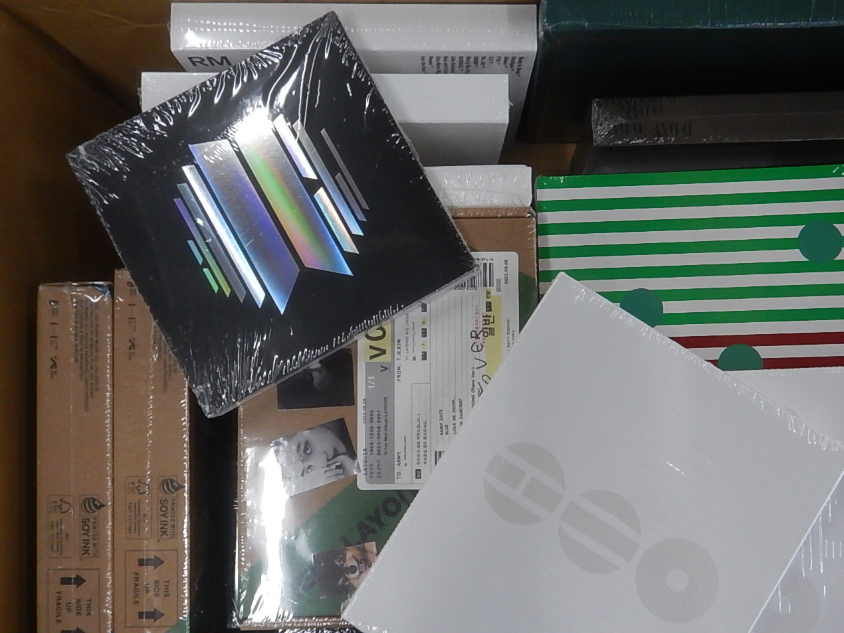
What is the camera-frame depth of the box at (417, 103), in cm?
47.7
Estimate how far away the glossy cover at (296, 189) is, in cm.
36.3
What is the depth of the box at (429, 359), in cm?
39.9
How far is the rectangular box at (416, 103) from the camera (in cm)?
47.7
